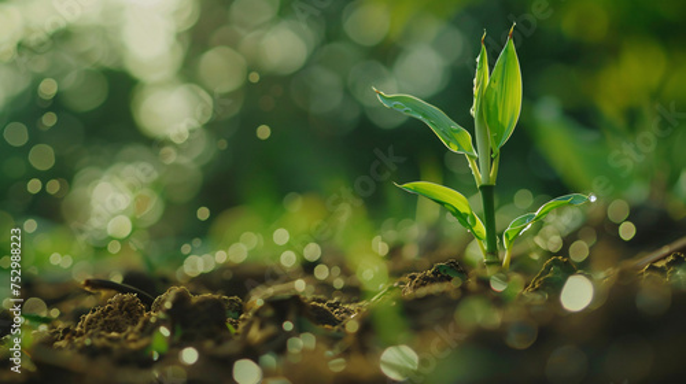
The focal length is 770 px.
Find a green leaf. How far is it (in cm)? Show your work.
Position in the image: (504, 96)
Edge pixels: (497, 154), (512, 26)
Size in pixels = √((512 − 497)² + (154 − 26)²) = 129 px
Physical size ≈ 5.2 cm
Depth = focal length × physical size / size in pixels = 770 × 5.2 / 129 = 31.0 cm
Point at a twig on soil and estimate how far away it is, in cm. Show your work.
Position in the image: (118, 288)
Edge pixels: (84, 281), (154, 299)
Size in pixels = √((154 − 84)² + (299 − 281)²) = 72 px
Physical size ≈ 3.2 cm
Depth = focal length × physical size / size in pixels = 770 × 3.2 / 72 = 34.2 cm
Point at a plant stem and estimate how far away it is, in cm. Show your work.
Position in the image: (489, 224)
Edge pixels: (486, 184), (491, 265)
Size in pixels = √((491 − 486)² + (265 − 184)²) = 81 px
Physical size ≈ 3.3 cm
Depth = focal length × physical size / size in pixels = 770 × 3.3 / 81 = 31.4 cm
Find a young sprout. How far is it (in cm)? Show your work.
Position in the image: (487, 148)
Edge pixels: (485, 33), (495, 269)
Size in pixels = √((495 − 485)² + (269 − 33)²) = 236 px
Physical size ≈ 9.6 cm
Depth = focal length × physical size / size in pixels = 770 × 9.6 / 236 = 31.3 cm
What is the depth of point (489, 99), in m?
0.310
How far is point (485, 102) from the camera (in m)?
0.311
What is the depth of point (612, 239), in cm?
42.8
